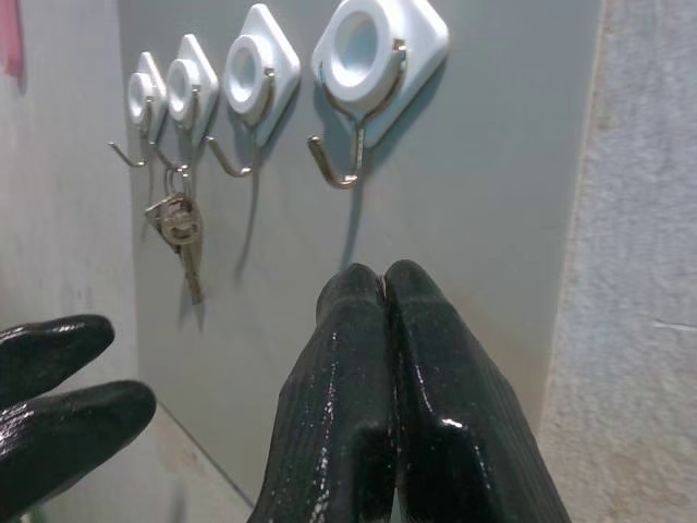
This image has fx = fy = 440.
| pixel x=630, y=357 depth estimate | 3.8 in. |
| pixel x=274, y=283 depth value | 7.4 in. |
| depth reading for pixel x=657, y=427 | 3.7 in. |
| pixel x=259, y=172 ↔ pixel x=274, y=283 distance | 1.9 in. |
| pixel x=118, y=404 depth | 5.2 in. |
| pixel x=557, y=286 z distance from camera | 4.1 in. |
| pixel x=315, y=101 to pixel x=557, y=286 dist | 4.1 in. |
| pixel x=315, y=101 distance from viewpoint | 6.3 in. |
